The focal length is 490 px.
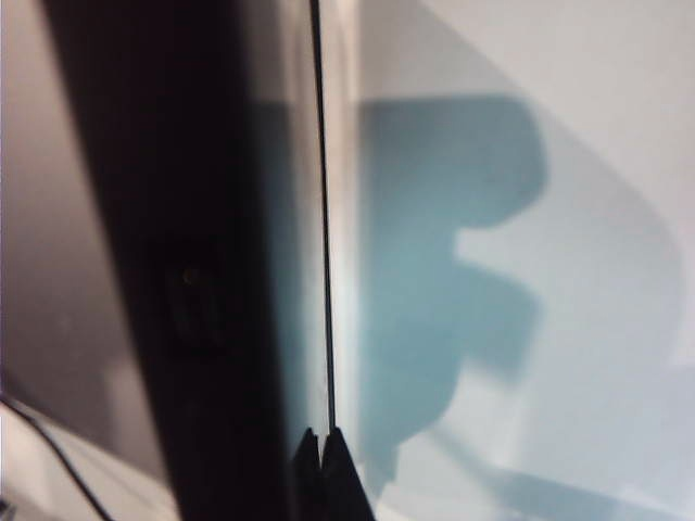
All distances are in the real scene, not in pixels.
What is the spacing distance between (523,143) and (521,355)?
52 millimetres

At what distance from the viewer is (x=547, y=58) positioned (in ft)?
0.300

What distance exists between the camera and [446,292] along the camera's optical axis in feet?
0.406

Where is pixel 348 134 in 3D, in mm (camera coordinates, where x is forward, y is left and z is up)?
(119, 1, 30)

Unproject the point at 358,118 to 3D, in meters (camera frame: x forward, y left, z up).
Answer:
(0.116, -0.001, 0.033)

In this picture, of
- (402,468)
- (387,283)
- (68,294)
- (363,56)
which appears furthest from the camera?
(68,294)

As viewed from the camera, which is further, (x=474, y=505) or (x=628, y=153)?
(x=474, y=505)

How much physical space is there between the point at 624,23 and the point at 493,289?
5.9cm

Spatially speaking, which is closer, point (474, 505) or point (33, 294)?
point (474, 505)

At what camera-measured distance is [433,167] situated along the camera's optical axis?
11.1cm

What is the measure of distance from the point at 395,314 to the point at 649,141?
0.072 metres

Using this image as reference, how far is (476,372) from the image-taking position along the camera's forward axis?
130 mm

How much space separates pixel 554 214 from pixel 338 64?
0.058 meters

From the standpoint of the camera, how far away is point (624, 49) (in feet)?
0.279

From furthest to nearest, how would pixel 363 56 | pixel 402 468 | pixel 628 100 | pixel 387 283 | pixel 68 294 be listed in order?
pixel 68 294
pixel 402 468
pixel 387 283
pixel 363 56
pixel 628 100

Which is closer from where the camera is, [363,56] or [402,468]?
[363,56]

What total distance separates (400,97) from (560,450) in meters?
0.097

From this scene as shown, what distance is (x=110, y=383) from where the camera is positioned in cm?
19.6

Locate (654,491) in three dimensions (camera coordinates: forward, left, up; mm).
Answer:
(118, -72, -56)

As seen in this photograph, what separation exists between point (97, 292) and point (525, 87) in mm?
151

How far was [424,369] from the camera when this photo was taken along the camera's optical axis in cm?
13.8

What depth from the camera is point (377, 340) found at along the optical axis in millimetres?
142

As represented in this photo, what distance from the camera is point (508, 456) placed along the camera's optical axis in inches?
5.38
